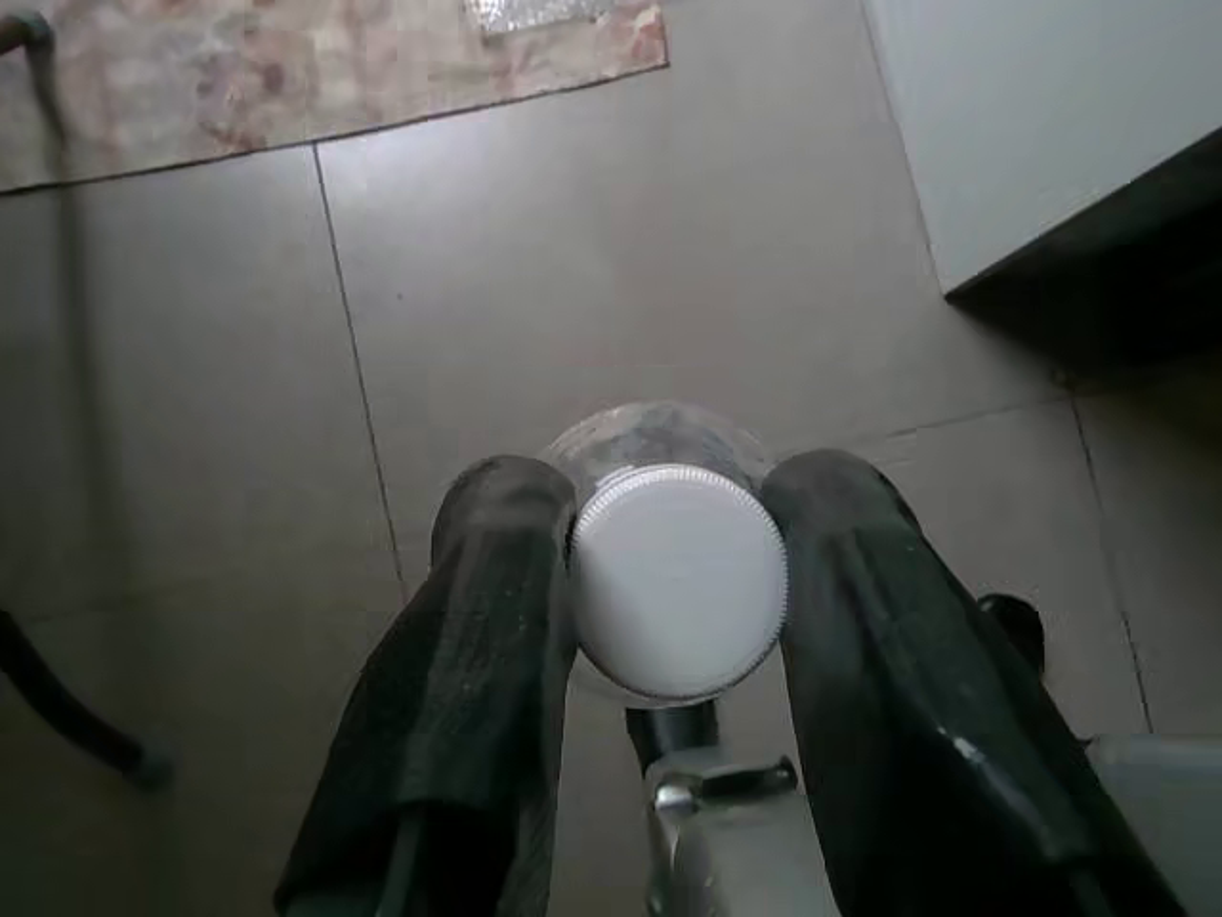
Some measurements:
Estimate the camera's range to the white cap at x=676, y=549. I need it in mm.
90 millimeters
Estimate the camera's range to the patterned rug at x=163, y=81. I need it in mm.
671 millimeters
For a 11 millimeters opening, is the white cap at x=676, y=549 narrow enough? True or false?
false
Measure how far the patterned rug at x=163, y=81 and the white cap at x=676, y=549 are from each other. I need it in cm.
78 centimeters
